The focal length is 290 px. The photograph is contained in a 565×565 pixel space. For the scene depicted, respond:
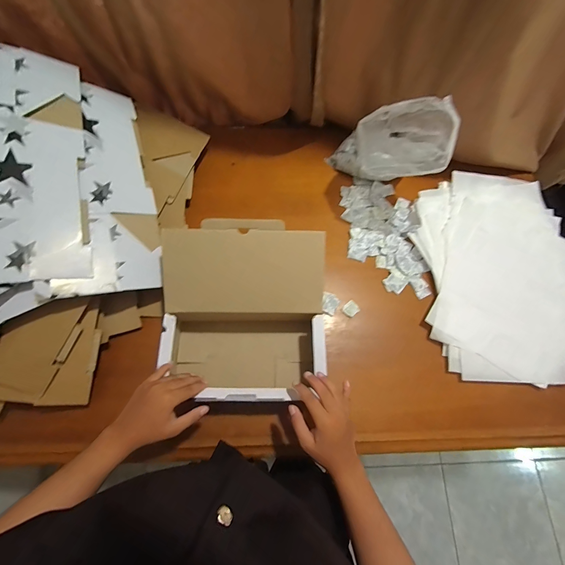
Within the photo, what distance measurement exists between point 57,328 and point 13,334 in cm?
6.3

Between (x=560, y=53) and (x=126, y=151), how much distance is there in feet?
2.660

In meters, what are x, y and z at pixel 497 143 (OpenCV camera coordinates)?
(0.483, -0.312, 0.660)

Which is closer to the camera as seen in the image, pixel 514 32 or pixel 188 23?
pixel 514 32

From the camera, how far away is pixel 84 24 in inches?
21.95

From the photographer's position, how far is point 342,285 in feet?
2.125

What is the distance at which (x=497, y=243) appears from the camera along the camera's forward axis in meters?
0.660

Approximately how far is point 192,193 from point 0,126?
12.71 inches

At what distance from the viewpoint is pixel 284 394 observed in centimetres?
48.4

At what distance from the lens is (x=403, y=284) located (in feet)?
2.116

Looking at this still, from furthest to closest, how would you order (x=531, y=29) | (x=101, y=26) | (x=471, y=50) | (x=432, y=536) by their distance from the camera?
(x=432, y=536) → (x=101, y=26) → (x=471, y=50) → (x=531, y=29)

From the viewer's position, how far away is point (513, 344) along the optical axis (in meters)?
0.589

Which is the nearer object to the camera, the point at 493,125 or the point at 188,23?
the point at 188,23

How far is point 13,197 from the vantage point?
456 mm

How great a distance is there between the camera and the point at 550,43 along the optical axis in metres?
0.487

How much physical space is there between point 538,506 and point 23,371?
1716 mm

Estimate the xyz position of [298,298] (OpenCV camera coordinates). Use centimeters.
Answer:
(2.8, 2.9, 52.2)

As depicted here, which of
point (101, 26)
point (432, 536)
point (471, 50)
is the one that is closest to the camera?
point (471, 50)

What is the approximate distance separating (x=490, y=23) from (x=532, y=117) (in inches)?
11.15

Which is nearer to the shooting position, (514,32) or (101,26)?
(514,32)

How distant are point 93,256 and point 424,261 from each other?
0.667 metres

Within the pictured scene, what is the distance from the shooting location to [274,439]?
546mm

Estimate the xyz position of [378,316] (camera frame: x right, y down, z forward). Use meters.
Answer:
(0.205, 0.072, 0.628)
